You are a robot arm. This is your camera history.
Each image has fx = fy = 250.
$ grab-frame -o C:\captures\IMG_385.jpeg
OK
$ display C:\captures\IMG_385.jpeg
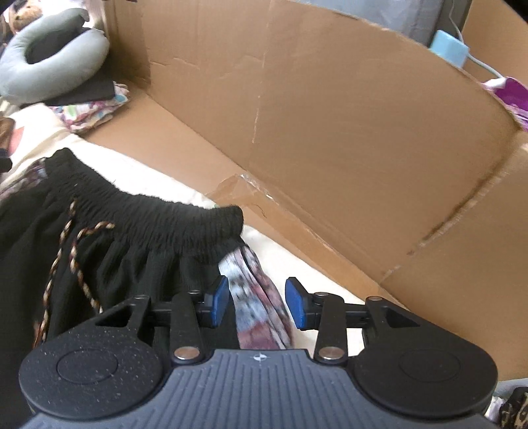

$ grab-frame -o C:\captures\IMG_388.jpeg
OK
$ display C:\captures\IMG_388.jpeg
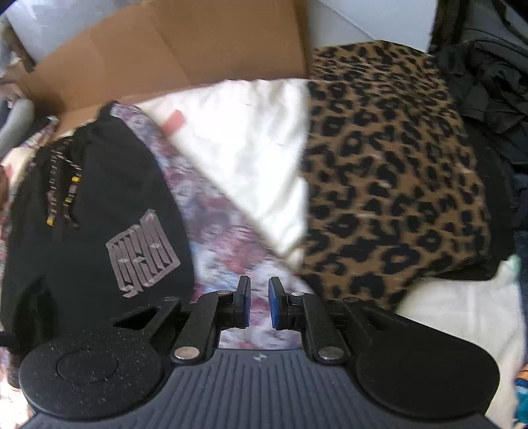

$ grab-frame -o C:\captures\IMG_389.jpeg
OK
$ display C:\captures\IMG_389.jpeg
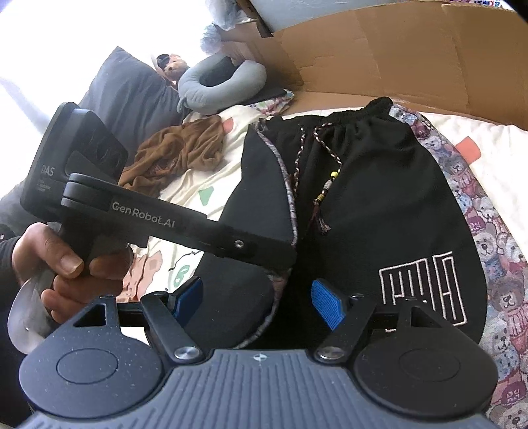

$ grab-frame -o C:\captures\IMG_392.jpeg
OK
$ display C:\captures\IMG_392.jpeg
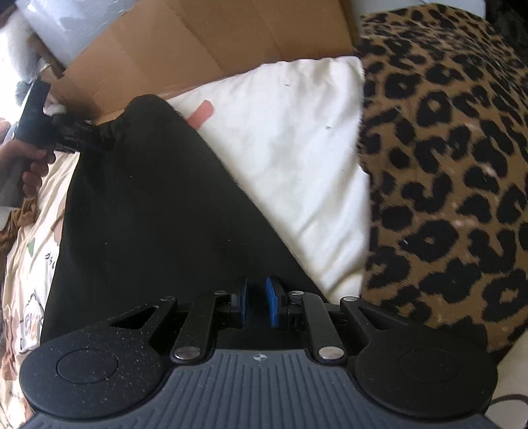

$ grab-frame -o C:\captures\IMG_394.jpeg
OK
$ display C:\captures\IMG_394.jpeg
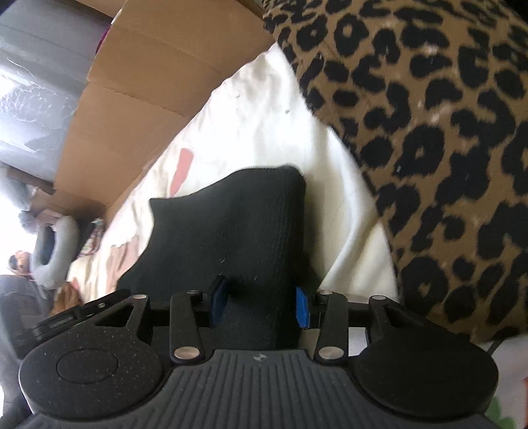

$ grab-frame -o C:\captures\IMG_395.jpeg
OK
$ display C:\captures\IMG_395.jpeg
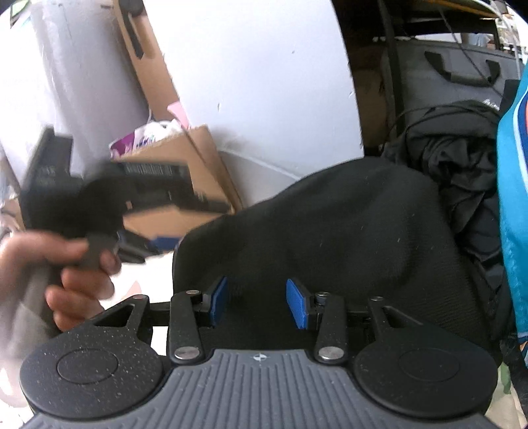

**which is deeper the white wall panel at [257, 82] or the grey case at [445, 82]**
grey case

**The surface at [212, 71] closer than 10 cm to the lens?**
no

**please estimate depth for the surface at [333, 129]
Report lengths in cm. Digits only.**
32.0

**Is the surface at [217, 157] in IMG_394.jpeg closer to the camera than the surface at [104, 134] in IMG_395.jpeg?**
yes

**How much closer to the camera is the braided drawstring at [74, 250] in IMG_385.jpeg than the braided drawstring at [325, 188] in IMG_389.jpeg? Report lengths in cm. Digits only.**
18.9

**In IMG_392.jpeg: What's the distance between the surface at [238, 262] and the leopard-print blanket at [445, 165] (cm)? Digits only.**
14.4

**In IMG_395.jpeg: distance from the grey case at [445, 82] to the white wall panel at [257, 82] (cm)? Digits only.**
40.6

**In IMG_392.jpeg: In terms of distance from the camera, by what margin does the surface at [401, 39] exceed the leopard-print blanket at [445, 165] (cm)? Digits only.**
3.1

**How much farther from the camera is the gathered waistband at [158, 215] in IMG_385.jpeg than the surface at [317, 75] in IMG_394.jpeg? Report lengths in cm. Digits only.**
9.0

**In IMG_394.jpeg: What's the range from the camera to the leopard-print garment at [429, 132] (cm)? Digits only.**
8.7

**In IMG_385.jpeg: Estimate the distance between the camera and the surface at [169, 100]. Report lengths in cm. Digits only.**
36.4

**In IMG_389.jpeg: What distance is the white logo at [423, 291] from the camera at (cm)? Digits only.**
20.2

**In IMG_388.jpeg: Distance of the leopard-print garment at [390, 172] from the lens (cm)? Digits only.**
18.8

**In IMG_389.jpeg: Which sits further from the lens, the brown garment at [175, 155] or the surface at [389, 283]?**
brown garment at [175, 155]

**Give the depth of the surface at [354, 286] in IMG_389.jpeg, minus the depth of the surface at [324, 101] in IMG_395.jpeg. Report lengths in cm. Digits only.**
-4.8

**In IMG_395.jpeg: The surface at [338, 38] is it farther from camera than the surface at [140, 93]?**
no

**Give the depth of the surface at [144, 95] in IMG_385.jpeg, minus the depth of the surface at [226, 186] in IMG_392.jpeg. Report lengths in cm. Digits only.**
21.6

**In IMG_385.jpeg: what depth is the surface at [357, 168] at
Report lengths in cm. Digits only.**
18.8

